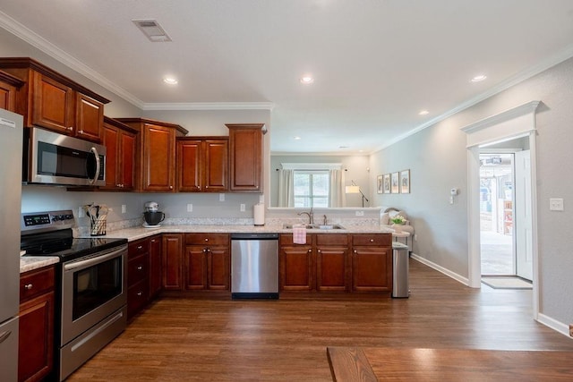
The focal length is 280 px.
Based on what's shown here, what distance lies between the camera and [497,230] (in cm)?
637

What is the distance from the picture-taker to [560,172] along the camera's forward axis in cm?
272

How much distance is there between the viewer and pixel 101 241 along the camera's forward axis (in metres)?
2.48

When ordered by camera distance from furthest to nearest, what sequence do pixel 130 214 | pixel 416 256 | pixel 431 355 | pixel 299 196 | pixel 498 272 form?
pixel 299 196
pixel 416 256
pixel 498 272
pixel 130 214
pixel 431 355

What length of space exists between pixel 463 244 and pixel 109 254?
4540mm

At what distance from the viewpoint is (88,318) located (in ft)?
7.11

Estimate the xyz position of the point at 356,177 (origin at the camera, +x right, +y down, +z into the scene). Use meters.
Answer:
(2.30, -0.44, 9.19)

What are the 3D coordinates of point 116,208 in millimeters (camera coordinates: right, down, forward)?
(-2137, 226, 3543)

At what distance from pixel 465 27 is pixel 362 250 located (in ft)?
8.26

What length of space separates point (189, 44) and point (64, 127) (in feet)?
4.14

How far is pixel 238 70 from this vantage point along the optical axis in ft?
10.1

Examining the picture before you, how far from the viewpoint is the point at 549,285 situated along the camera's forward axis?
2842 mm

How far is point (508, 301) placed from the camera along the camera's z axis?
348cm

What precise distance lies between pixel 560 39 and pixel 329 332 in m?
3.36

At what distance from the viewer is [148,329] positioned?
274cm

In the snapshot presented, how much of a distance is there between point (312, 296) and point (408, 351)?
2.81 metres

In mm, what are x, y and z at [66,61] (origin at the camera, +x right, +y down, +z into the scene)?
(-2206, -1303, 2822)

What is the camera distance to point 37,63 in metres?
2.02

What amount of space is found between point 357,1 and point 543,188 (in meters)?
2.66

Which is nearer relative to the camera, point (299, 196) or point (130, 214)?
point (130, 214)

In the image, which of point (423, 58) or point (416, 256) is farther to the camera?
point (416, 256)

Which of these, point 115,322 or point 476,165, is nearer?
point 115,322

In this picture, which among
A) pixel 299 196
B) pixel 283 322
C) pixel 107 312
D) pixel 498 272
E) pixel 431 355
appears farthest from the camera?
pixel 299 196
